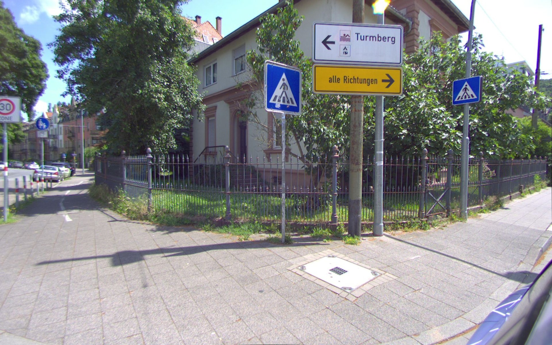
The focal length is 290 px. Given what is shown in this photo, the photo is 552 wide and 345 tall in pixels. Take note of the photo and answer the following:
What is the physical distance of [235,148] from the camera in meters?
15.2

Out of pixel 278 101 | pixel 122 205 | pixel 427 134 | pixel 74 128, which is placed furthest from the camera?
pixel 74 128

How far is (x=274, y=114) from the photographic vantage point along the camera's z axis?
746 centimetres

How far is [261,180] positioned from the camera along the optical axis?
12995 mm

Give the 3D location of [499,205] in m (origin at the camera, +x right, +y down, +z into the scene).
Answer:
(7.02, 1.08, 8.81)

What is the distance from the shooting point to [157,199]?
26.5ft

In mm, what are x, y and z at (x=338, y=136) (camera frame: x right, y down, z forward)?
(1700, -805, 7284)

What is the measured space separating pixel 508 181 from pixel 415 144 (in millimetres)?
4697

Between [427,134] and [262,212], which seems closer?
[262,212]

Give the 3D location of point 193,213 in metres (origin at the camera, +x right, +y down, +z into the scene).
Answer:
(-1.75, 0.95, 6.35)

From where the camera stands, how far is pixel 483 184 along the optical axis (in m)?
8.21

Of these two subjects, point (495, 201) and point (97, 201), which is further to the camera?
point (97, 201)

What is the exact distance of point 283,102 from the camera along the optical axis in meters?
4.92

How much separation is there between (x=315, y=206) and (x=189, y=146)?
13640 mm

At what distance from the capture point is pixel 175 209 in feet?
22.0

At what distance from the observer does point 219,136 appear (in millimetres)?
15968

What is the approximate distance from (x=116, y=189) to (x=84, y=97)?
325cm

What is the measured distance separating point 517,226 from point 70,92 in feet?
43.6

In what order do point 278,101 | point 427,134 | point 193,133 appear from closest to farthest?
point 278,101, point 427,134, point 193,133

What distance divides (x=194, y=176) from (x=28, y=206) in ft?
24.2

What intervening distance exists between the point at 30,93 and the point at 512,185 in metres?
38.5

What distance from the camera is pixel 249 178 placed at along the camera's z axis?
12.6 m

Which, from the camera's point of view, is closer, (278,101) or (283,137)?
(278,101)
